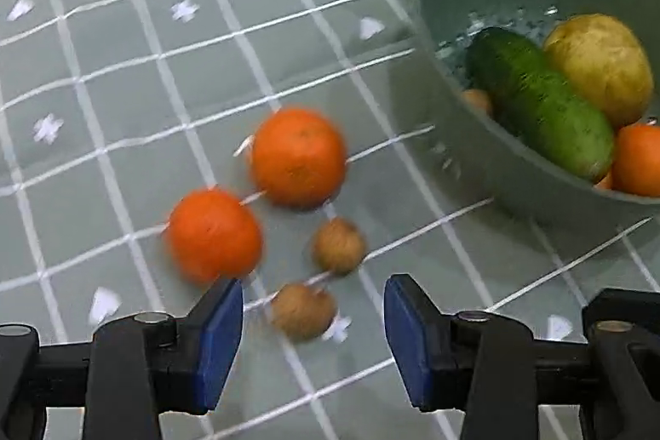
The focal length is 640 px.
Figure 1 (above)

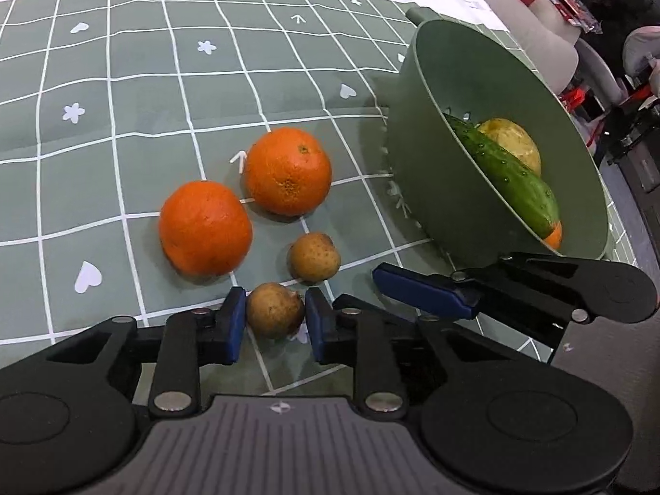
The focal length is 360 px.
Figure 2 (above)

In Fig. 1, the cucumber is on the right.
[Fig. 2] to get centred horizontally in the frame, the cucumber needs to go left.
